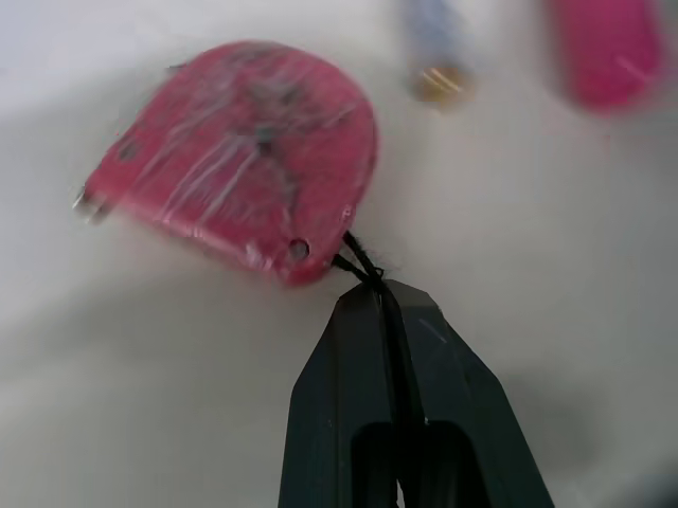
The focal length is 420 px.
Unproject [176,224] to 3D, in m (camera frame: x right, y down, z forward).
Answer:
(-0.032, -0.006, 0.080)

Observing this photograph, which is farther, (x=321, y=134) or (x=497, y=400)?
(x=321, y=134)

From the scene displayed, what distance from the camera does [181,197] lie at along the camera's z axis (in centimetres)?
8.1

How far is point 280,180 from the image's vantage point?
0.277ft

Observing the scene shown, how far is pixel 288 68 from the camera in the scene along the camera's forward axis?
0.307 ft

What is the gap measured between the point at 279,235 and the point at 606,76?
9.3cm

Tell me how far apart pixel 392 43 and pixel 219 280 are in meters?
0.077

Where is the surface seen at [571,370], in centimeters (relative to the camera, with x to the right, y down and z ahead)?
(5.3, 2.6, 9.6)

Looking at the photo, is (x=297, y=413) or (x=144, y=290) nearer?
(x=297, y=413)

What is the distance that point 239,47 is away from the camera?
95mm

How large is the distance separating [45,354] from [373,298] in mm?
71

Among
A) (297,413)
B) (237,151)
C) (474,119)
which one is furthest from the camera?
(474,119)

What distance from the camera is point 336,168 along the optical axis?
8.7cm

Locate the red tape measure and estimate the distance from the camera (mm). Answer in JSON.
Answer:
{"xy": [237, 159], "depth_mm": 85}

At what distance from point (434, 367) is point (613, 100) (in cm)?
8.9

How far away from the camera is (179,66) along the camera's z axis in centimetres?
10.8

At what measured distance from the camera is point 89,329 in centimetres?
9.0

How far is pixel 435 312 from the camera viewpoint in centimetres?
8.0
